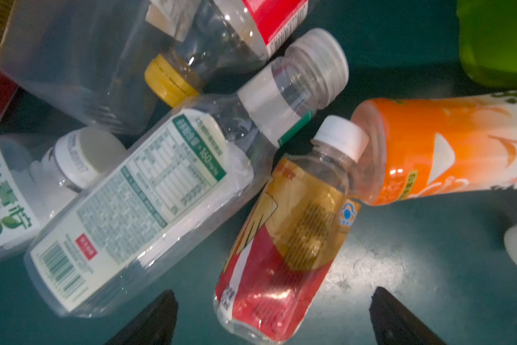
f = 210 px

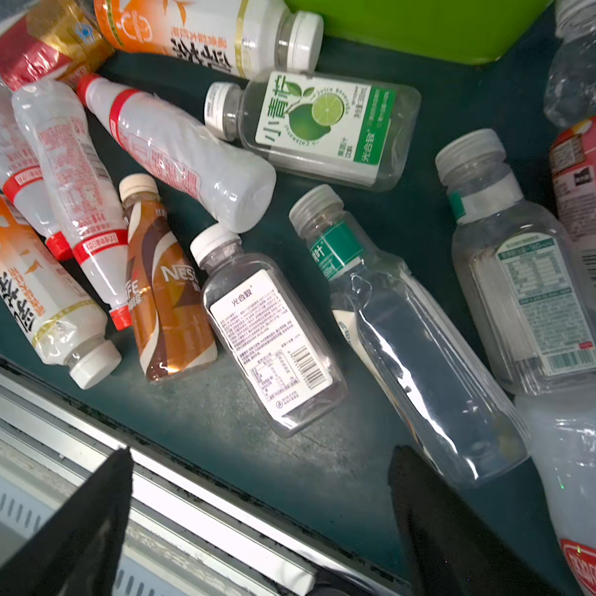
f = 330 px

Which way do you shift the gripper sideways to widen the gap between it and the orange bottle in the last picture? Right
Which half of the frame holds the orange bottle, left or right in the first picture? Right
